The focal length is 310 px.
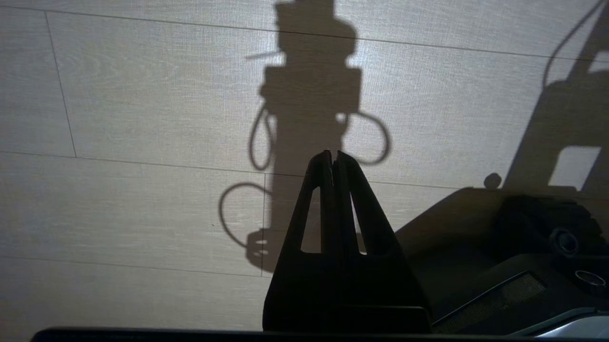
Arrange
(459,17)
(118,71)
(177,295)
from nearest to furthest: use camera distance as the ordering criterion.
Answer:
(459,17) < (118,71) < (177,295)

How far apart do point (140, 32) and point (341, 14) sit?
25.8 centimetres

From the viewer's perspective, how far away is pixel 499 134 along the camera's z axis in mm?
438

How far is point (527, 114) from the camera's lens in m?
0.427

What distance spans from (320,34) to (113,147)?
338 mm

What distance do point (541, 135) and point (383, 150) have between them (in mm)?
225

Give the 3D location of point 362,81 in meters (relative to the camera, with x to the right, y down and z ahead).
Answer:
(0.077, -0.125, 0.415)

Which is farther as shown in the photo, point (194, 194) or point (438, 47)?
point (194, 194)

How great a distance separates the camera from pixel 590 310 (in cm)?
24.6

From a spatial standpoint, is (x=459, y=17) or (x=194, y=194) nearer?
(x=459, y=17)

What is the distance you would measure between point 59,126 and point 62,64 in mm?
89

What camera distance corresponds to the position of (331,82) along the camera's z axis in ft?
1.364

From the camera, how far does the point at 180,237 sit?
1.680 ft

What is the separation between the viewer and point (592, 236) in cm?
34.8

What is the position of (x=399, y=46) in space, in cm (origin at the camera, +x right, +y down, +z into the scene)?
(12.2, -16.5, 39.7)

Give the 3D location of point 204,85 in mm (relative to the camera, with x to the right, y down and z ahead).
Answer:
(-136, -121, 418)

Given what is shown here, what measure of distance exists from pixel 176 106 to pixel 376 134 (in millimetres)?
283

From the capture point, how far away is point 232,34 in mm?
394

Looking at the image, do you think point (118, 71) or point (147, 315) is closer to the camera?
point (118, 71)

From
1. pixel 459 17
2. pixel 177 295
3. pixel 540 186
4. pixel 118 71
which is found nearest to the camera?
pixel 459 17

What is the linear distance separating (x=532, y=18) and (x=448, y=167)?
21.2 centimetres

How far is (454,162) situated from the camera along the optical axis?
0.455 metres

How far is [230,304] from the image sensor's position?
566 mm
